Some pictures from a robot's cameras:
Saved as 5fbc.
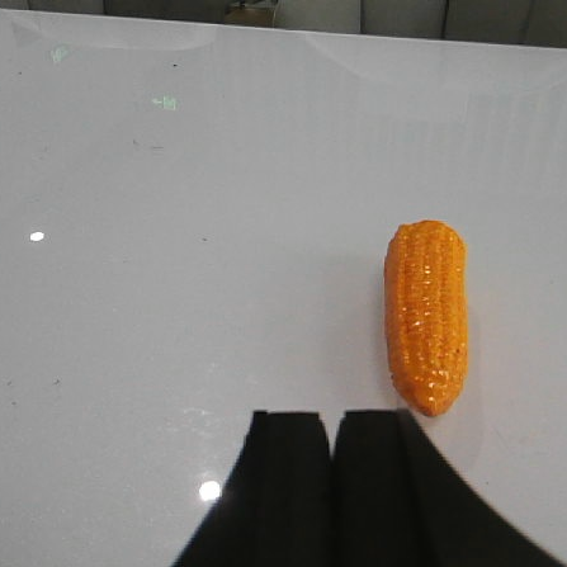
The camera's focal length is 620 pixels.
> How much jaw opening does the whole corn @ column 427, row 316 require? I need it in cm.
Somewhere near 4.1 centimeters.
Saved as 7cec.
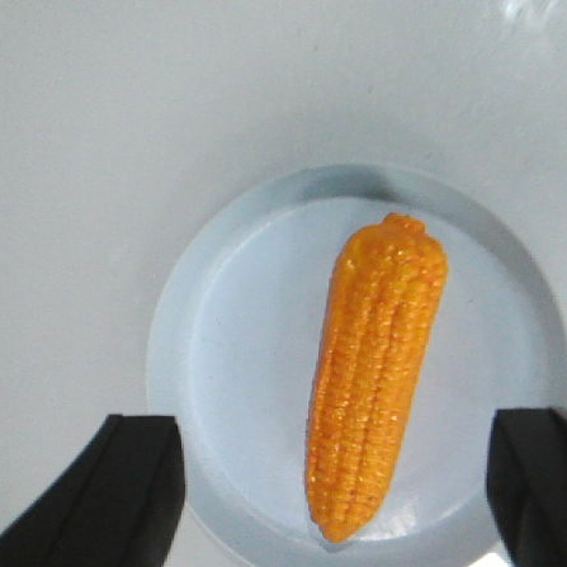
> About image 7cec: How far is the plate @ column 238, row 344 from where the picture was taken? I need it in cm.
It's 29.8 centimeters away.
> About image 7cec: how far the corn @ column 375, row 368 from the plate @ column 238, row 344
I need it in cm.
That's roughly 8.2 centimeters.
